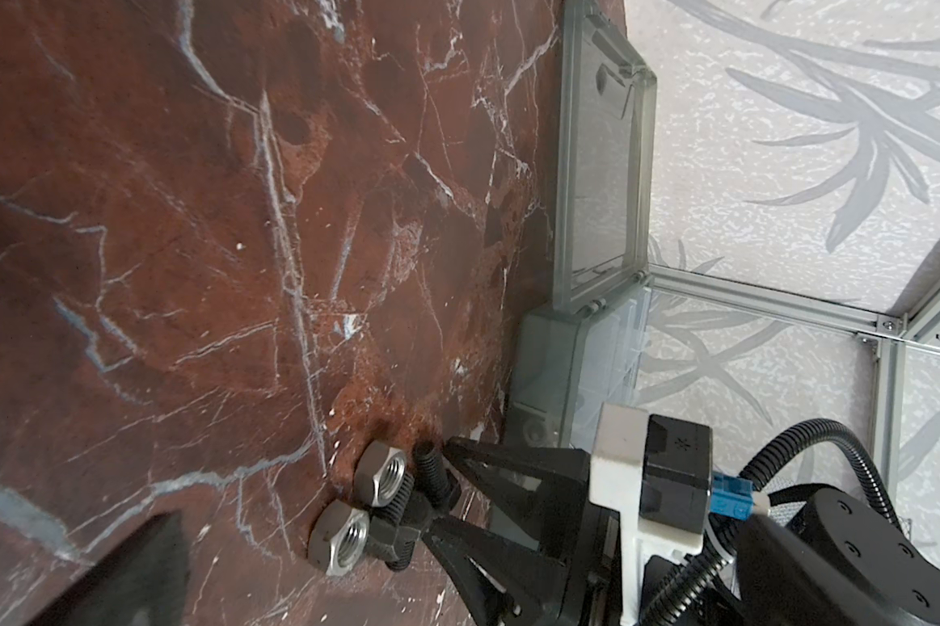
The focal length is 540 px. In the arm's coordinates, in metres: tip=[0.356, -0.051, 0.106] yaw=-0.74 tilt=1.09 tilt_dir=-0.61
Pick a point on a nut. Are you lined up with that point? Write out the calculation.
Nut: at (336, 542)
Spot straight below the gripper: (119, 388)
Gap right in the picture ~ 0.060 m
Gap up in the picture ~ -0.103 m
Picture right, in the arm's axes = (cos(yaw), sin(yaw)) = (cos(-0.74), sin(-0.74)) = (0.738, -0.674)
Picture up, in the arm's axes = (-sin(yaw), cos(yaw)) = (0.674, 0.738)
Move = gap right * picture right + gap up * picture up = 0.060 * (0.738, -0.674) + (-0.103) * (0.674, 0.738) = (-0.025, -0.116) m
New position = tip + move = (0.356, -0.051) + (-0.025, -0.116) = (0.331, -0.167) m
Distance to move = sqrt((-0.025)**2 + (-0.116)**2) = 0.119 m
Lined up (within 0.02 m)? 0.119 >= 0.02, so no
